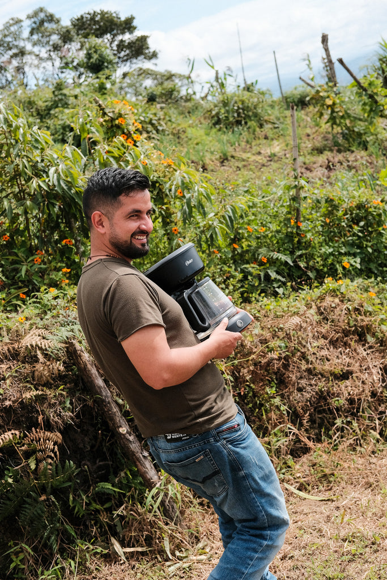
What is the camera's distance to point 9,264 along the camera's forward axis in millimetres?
3496

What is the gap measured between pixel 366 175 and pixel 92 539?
5.29 metres

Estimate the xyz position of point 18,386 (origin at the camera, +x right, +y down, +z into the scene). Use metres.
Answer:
(-0.96, 0.53, 2.63)

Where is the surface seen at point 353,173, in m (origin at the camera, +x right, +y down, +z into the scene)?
(2.11, -1.54, 6.35)

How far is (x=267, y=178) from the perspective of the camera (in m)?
6.07

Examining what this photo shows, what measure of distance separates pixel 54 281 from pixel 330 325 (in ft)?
6.85

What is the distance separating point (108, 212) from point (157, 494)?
1735 mm

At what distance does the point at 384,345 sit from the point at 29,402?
8.40 feet

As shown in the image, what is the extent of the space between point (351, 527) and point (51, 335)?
1.93 metres

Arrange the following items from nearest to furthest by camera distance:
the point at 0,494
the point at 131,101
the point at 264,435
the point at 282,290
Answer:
1. the point at 0,494
2. the point at 264,435
3. the point at 282,290
4. the point at 131,101

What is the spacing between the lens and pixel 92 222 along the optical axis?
64.9 inches

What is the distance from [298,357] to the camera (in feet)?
11.3

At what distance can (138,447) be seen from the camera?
2664 millimetres

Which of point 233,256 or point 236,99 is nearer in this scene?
point 233,256

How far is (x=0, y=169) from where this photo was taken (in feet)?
11.3

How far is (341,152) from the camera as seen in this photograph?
7.67 meters

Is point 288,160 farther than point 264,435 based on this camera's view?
Yes

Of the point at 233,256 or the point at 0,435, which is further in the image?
the point at 233,256

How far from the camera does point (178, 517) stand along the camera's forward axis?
2.62 meters

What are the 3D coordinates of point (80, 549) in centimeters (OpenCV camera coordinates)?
(-58, 133, 246)

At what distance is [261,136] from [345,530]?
22.9 ft

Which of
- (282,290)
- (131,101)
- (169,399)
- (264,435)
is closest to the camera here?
(169,399)

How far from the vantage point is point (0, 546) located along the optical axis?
7.92ft
